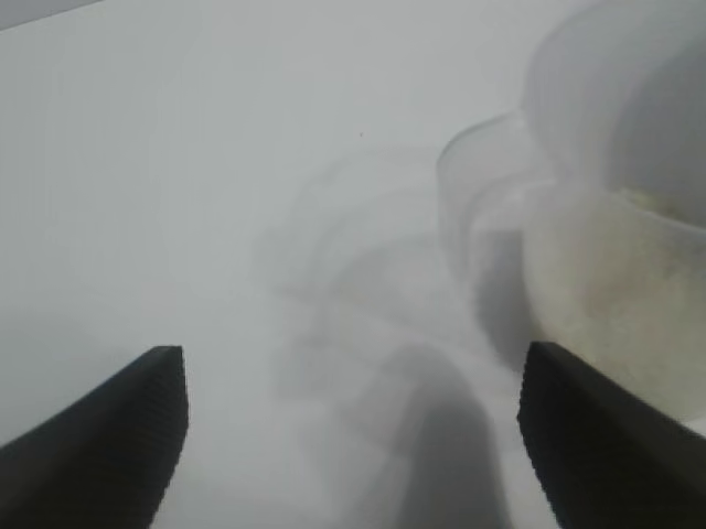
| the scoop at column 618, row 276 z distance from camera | 0.176 meters. |
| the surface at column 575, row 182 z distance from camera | 0.203 meters. |
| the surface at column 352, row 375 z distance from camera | 0.172 meters. |
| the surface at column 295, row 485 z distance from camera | 0.155 meters. |
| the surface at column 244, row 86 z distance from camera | 0.276 meters. |
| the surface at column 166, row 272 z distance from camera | 0.208 meters. |
